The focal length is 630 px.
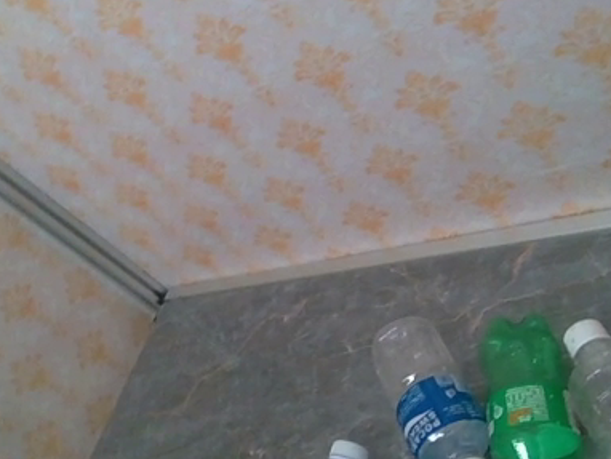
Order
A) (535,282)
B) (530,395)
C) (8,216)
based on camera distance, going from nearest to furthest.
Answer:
(530,395) → (535,282) → (8,216)

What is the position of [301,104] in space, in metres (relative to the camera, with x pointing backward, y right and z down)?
(-0.595, -0.003, -0.117)

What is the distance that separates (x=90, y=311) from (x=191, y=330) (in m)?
0.178

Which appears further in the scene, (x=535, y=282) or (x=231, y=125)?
(x=231, y=125)

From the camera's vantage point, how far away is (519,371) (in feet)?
1.435

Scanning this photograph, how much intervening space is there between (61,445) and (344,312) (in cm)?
45.7

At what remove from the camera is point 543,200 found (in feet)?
1.942

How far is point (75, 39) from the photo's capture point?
2.032 feet

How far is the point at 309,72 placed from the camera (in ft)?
1.847

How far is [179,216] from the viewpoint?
81.3 cm

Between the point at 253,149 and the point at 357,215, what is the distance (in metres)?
0.135

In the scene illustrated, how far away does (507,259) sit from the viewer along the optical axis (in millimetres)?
583

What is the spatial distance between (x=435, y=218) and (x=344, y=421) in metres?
0.232

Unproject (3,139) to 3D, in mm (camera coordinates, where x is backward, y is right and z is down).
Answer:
(-797, -373, -110)

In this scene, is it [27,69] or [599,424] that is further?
[27,69]

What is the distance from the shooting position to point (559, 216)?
594 mm

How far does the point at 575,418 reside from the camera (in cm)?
41.2

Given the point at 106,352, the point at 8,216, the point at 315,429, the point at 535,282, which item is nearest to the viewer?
the point at 535,282

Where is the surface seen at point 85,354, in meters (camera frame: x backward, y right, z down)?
(-0.896, -0.312, 0.178)

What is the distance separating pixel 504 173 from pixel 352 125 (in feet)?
0.492

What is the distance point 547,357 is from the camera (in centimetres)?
44.1

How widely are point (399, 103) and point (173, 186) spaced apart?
0.324 meters
